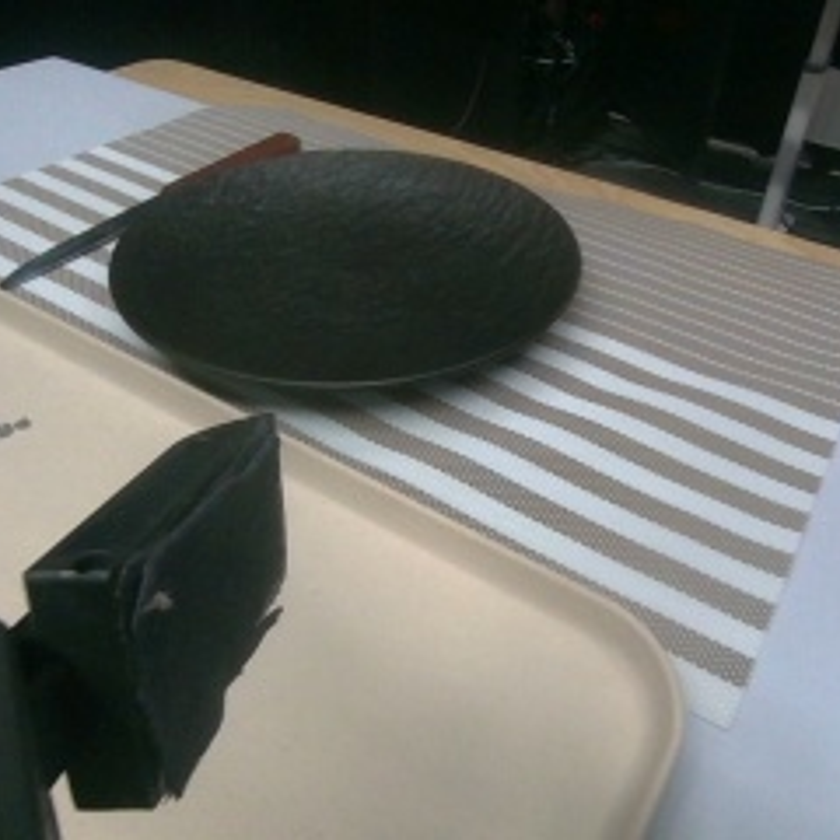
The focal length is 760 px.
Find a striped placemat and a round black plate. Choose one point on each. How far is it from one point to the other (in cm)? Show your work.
Striped placemat: at (631, 449), depth: about 29.0 cm
Round black plate: at (337, 271), depth: about 36.0 cm
Offset in the image plane: about 15.1 cm
Depth offset = 36.0 - 29.0 = 7.0 cm
Distance = sqrt(offset in the image plane^2 + depth offset^2) = sqrt(15.1^2 + 7.0^2) = 16.6 cm
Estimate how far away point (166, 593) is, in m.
0.066
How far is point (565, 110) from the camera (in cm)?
190.8
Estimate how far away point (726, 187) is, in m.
1.957
